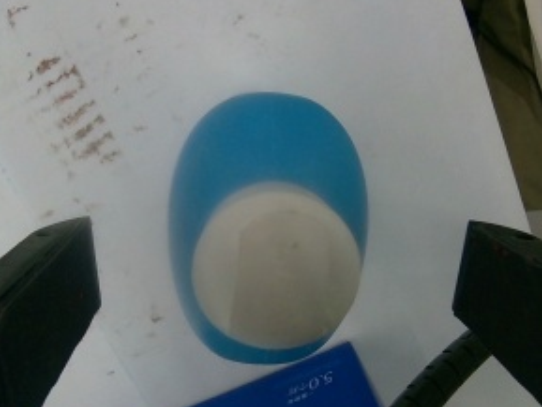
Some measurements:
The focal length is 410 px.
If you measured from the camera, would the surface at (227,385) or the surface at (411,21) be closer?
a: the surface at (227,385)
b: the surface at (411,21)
b
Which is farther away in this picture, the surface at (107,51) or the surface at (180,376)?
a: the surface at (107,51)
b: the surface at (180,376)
b
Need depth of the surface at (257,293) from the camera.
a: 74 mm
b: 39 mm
a
